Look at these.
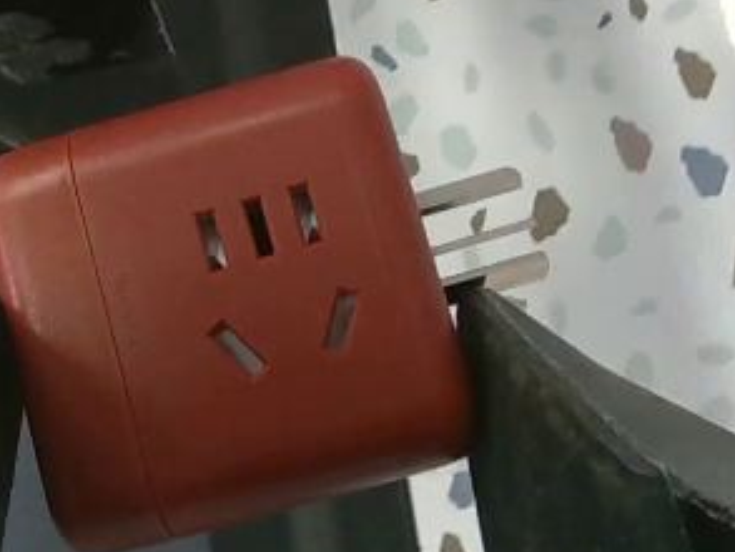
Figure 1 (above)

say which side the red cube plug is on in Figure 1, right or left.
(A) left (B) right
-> (A) left
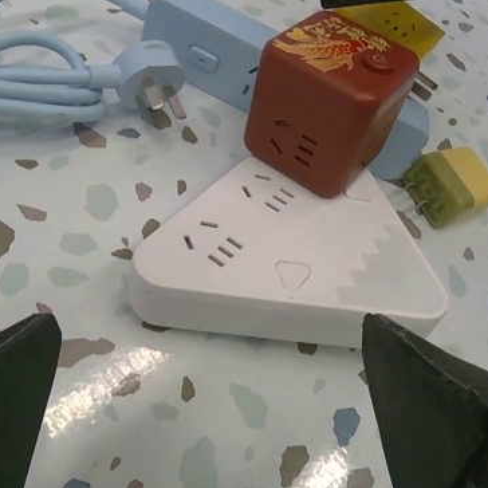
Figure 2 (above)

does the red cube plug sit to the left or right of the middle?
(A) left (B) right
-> (B) right
